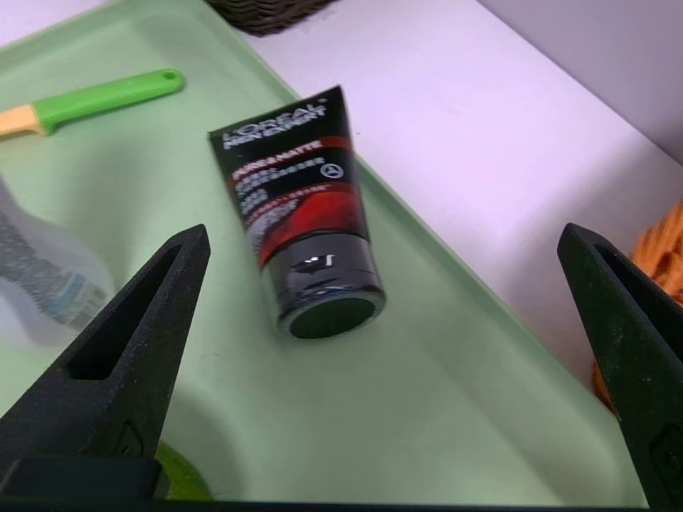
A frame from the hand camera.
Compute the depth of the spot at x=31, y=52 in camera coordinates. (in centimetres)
~25.9 cm
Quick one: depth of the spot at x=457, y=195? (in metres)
~0.257 m
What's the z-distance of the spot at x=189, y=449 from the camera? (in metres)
~0.190 m
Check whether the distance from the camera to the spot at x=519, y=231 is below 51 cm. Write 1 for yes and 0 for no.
1
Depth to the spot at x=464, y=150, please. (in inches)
~10.6 in
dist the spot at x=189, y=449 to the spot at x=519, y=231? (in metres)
~0.195 m
